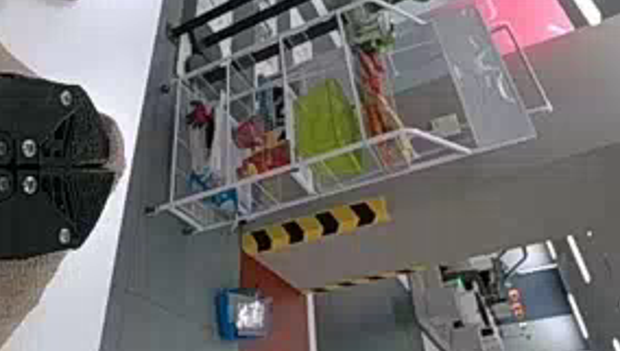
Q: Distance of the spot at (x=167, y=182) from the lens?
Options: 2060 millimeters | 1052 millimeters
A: 2060 millimeters
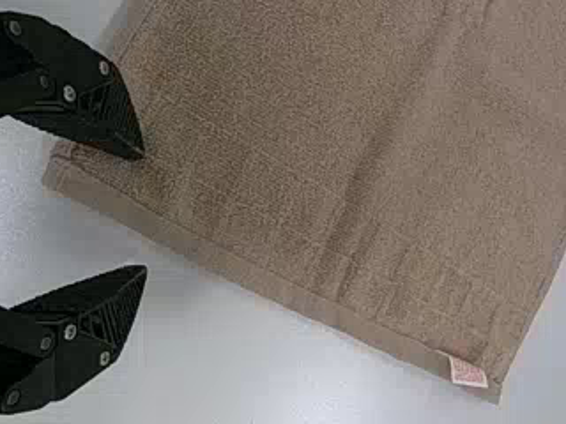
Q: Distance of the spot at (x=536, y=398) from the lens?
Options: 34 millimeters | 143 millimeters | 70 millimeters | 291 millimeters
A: 291 millimeters
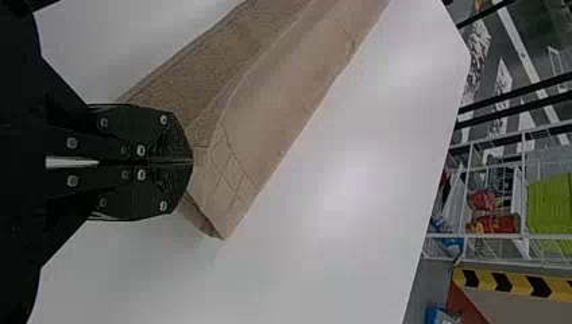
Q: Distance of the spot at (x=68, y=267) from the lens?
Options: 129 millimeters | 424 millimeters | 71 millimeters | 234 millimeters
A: 234 millimeters
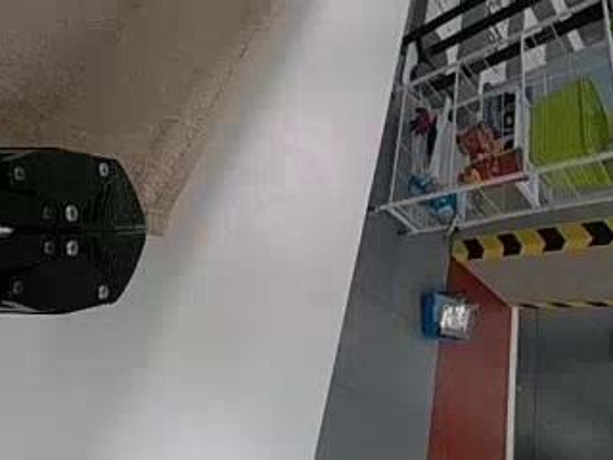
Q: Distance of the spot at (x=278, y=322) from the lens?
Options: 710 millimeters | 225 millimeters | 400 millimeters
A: 400 millimeters
